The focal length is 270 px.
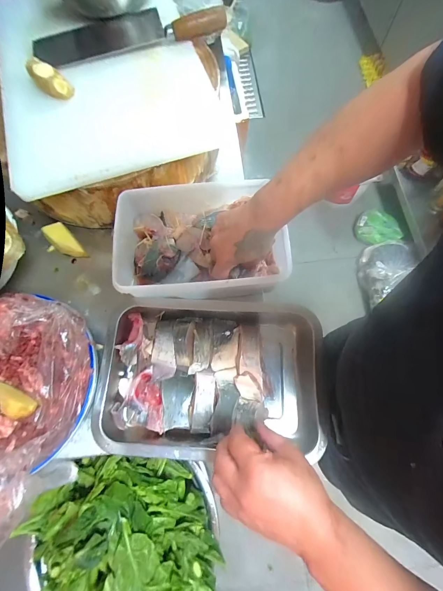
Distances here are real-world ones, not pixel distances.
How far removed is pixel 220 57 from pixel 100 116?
11.65 inches

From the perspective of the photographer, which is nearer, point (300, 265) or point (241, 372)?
point (241, 372)

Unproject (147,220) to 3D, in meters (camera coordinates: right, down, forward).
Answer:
(-0.125, -0.127, 0.463)

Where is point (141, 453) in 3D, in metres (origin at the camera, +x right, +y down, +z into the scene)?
(-0.103, 0.204, 0.354)

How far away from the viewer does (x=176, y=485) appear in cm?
54.6

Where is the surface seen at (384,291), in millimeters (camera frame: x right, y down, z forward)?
(676, -17, 1139)

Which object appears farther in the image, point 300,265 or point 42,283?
point 300,265

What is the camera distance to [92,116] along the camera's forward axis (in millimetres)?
564

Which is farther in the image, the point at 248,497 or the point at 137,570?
the point at 137,570

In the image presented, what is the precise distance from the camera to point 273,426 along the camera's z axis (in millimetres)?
392

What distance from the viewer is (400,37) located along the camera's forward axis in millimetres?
1275

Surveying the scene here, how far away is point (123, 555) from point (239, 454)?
0.377 m

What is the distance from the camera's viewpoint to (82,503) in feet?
1.605

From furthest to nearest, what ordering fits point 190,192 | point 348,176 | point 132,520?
point 132,520 → point 190,192 → point 348,176

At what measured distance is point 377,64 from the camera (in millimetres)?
1393

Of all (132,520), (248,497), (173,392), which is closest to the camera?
(248,497)

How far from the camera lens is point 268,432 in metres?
0.331

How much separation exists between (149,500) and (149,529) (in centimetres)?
4.2

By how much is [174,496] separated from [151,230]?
507mm

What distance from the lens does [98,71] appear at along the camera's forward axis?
0.480 metres

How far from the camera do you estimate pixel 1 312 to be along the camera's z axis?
350 mm

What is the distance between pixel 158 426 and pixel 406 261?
1192 millimetres

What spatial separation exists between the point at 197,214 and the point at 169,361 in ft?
0.847
